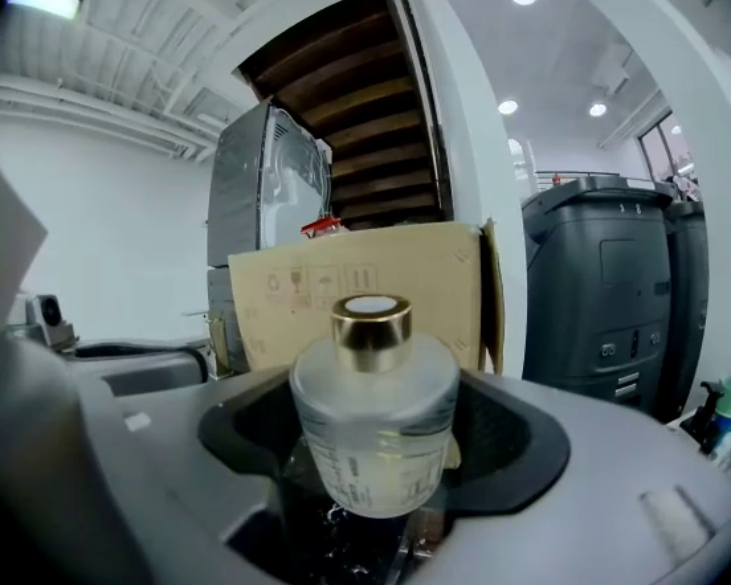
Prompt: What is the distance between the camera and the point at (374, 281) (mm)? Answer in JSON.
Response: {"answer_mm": 275}

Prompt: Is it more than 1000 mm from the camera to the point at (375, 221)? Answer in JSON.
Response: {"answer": true}

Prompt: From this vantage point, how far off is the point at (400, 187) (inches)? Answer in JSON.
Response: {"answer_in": 69.4}

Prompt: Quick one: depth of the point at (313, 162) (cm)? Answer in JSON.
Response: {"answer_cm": 98.0}

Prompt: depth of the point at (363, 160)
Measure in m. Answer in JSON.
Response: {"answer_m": 1.609}

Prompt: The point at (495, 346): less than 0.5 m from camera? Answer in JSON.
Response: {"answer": true}

